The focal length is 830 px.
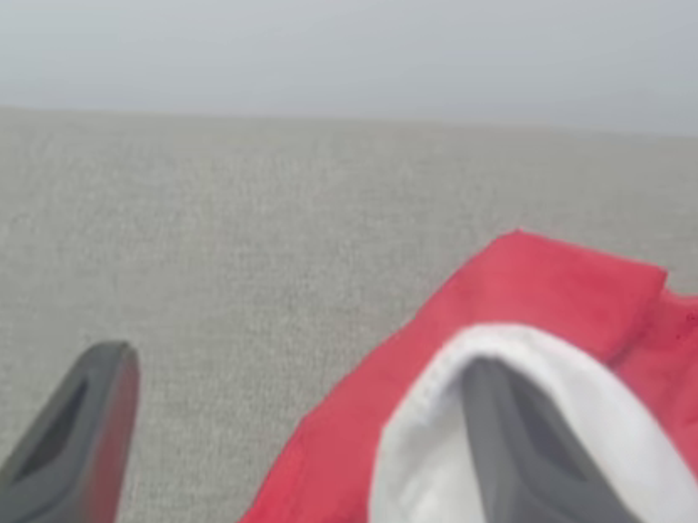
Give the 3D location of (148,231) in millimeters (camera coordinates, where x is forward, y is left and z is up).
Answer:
(355, 87, 13)

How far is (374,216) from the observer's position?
378 mm

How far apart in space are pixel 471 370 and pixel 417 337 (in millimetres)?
168

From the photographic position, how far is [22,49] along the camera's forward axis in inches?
24.44

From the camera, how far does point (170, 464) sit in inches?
10.03

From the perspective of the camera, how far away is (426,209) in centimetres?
38.6

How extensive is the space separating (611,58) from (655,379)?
1.375 feet

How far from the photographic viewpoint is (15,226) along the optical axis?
13.79 inches

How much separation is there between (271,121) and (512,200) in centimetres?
14.8

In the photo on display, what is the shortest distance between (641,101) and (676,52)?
0.145 feet

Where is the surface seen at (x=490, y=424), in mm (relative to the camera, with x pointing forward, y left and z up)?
(94, -16, -19)

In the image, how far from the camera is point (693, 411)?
0.892ft

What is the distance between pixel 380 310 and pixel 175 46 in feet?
1.25

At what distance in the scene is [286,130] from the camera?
458 millimetres

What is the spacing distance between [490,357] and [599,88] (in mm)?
604

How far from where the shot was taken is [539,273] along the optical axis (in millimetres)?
284

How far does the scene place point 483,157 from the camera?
438 millimetres

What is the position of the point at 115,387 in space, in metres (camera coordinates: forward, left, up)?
(0.094, 0.027, -0.015)
